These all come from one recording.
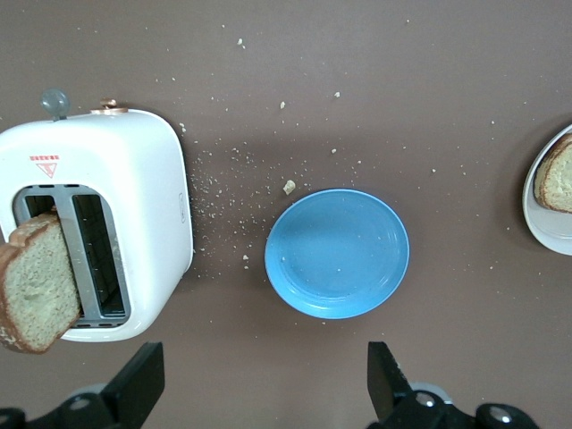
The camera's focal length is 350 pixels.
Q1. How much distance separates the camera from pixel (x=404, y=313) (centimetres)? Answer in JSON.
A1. {"value_cm": 53.5}

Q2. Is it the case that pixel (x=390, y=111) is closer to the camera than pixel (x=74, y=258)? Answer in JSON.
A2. {"value": false}

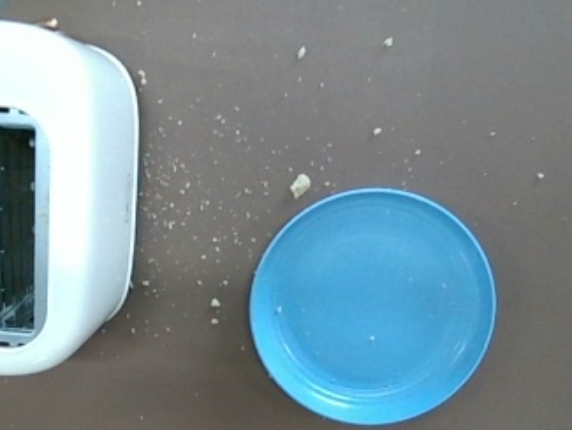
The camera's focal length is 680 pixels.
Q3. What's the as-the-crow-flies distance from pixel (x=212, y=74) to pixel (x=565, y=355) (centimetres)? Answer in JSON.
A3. {"value_cm": 37.6}

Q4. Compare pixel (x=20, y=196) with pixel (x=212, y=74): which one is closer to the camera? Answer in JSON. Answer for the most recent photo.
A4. {"value": "pixel (x=20, y=196)"}

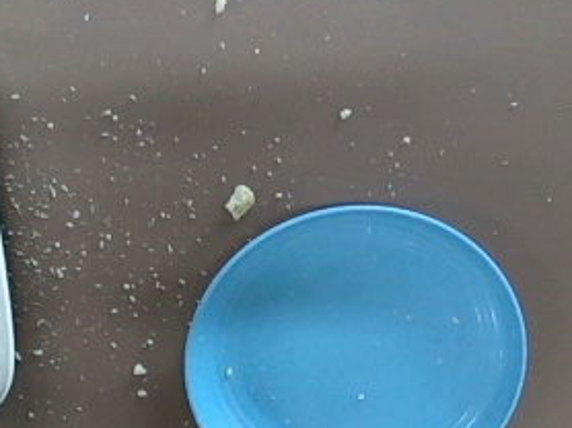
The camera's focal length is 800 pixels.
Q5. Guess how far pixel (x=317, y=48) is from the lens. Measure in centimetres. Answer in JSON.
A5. {"value_cm": 42.8}

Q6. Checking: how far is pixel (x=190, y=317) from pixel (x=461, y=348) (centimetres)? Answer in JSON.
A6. {"value_cm": 16.2}

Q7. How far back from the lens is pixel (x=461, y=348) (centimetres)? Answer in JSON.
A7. {"value_cm": 47.2}

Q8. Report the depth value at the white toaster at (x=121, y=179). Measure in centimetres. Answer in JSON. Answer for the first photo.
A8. {"value_cm": 30.0}

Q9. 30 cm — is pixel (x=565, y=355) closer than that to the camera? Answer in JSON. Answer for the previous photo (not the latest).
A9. {"value": false}

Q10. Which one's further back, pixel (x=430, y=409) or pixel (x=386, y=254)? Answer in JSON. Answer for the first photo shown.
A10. {"value": "pixel (x=386, y=254)"}

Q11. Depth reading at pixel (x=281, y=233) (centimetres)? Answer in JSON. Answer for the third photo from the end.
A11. {"value_cm": 47.2}

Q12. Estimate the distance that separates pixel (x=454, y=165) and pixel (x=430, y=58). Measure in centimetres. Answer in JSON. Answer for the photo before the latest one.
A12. {"value_cm": 8.6}

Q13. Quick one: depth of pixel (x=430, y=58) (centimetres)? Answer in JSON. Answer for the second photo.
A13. {"value_cm": 56.0}

